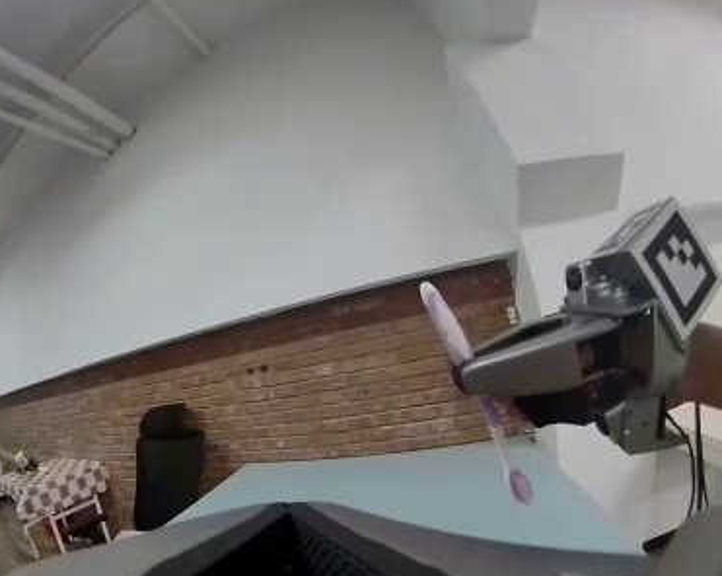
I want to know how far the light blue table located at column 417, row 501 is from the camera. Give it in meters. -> I'd estimate 0.695 m.
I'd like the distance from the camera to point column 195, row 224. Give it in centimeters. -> About 117.0 cm from the camera.
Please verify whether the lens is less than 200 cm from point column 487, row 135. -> Yes
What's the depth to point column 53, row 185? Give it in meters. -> It's 1.444 m away.
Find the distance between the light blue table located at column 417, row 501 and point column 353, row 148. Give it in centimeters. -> They're about 118.9 cm apart.
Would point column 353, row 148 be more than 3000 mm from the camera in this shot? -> No
